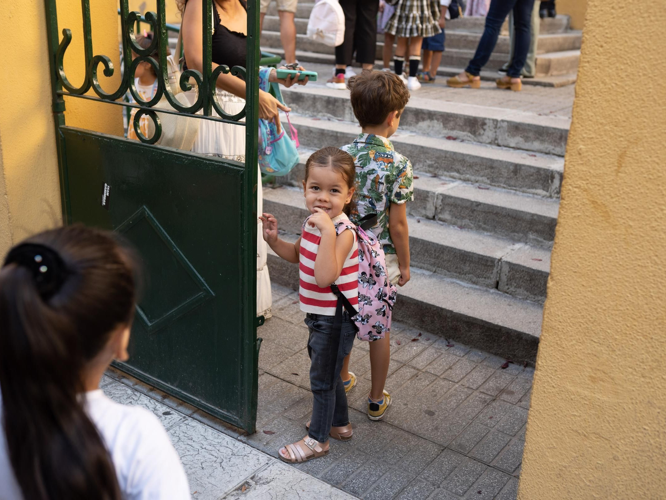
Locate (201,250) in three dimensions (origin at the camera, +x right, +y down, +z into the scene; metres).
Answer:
(-0.59, 0.00, 3.01)

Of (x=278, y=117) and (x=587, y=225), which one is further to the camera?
(x=278, y=117)

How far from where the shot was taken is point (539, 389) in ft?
6.34

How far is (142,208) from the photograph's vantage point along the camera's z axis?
125 inches

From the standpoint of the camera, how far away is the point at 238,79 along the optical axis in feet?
9.82

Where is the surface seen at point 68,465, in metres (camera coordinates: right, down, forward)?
(-0.46, 0.37, 1.17)

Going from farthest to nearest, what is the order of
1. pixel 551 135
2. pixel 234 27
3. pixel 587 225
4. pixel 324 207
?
pixel 551 135, pixel 234 27, pixel 324 207, pixel 587 225

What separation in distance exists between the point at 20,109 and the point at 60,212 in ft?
1.86

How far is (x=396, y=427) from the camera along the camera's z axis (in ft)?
10.6

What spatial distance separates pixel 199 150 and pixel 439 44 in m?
4.70

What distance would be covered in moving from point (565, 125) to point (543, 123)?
175mm

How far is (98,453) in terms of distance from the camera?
1.18m

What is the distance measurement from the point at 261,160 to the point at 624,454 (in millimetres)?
2438

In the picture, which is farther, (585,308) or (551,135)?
(551,135)

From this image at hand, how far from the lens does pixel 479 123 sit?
17.8ft

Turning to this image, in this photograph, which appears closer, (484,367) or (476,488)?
(476,488)

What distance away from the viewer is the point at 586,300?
1.79m

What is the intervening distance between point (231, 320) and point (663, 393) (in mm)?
1843

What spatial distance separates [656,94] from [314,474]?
2.06 meters

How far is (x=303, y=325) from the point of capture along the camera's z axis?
4.23 meters

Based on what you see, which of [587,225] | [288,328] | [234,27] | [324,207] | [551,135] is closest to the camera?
[587,225]

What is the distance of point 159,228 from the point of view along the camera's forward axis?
313 centimetres

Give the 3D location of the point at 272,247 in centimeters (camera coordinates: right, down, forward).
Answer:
(-25, -1, 281)
